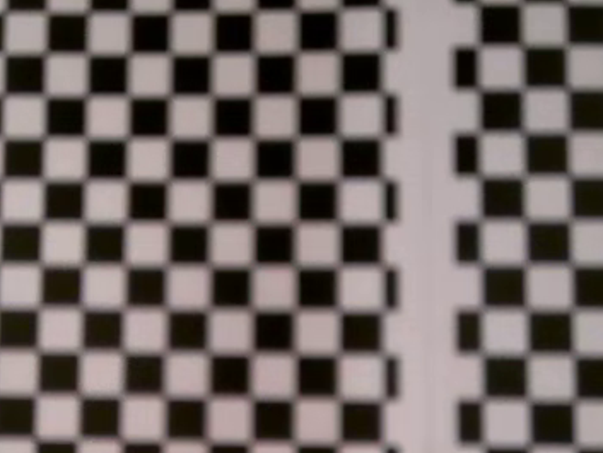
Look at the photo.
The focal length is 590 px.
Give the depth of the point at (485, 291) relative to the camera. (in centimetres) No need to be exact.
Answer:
Approx. 9 centimetres
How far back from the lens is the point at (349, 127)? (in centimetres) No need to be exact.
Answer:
Approx. 10 centimetres
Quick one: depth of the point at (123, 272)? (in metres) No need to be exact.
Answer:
Approx. 0.09 metres
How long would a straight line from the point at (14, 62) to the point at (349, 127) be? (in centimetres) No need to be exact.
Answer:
Approx. 5 centimetres
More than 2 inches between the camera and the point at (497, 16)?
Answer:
Yes
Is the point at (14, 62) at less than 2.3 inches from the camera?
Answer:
No
